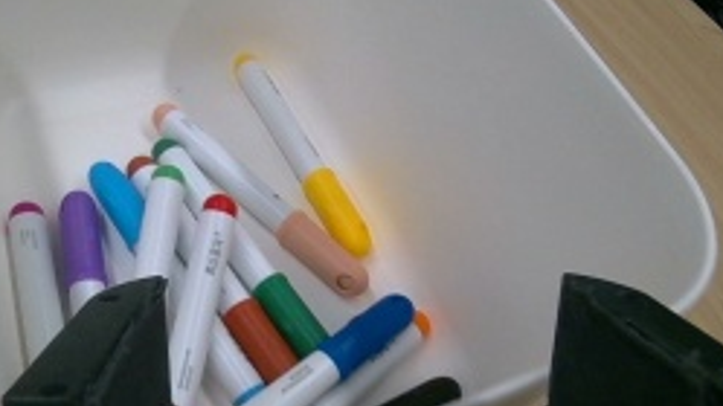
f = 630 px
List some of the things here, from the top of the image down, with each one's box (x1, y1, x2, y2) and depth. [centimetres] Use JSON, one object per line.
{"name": "yellow marker", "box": [232, 52, 372, 255], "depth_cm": 29.4}
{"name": "green marker", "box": [151, 139, 328, 360], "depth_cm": 25.7}
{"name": "blue marker", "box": [90, 162, 145, 249], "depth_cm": 27.2}
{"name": "purple marker", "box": [58, 191, 107, 316], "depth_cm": 26.5}
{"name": "pink marker", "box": [6, 200, 64, 365], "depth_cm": 26.2}
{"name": "brown marker", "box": [221, 296, 299, 383], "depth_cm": 25.1}

